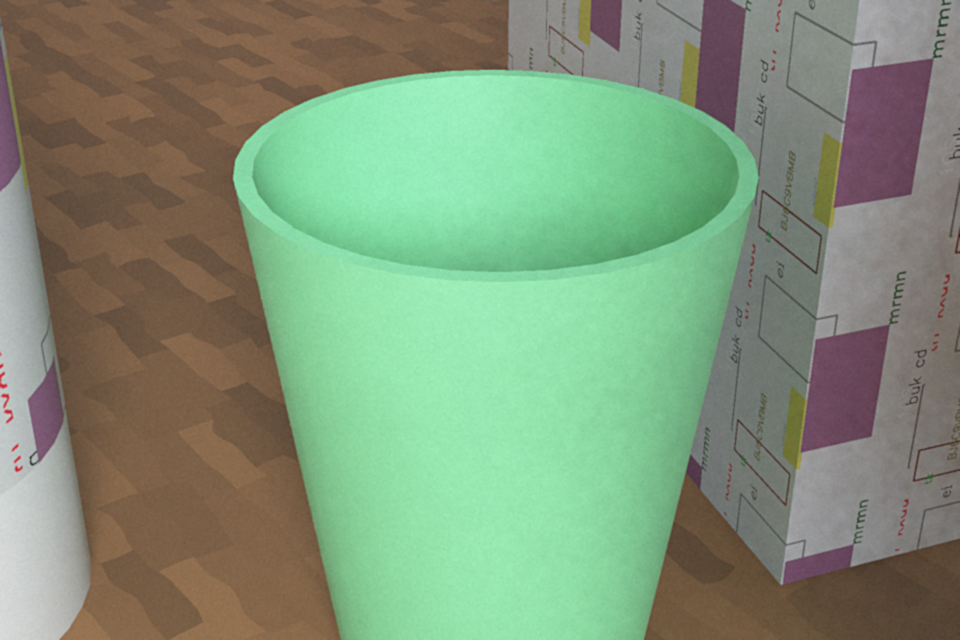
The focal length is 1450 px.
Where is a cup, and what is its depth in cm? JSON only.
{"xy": [494, 383], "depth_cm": 21.2}
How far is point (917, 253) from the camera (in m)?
0.268
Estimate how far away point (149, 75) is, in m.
0.561
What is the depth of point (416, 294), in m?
0.205
